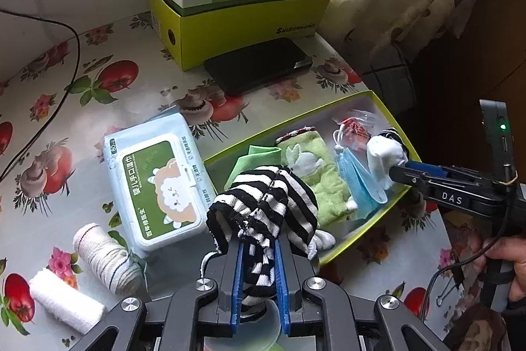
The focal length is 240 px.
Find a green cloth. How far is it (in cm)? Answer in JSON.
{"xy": [306, 155], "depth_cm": 25.7}
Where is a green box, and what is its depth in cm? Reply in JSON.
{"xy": [194, 39], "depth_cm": 27.1}
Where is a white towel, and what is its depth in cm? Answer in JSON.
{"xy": [77, 310], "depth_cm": 16.6}
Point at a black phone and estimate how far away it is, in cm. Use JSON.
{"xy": [241, 70], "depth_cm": 32.3}
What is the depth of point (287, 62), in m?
0.346
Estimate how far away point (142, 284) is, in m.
0.200
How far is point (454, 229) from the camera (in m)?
0.709
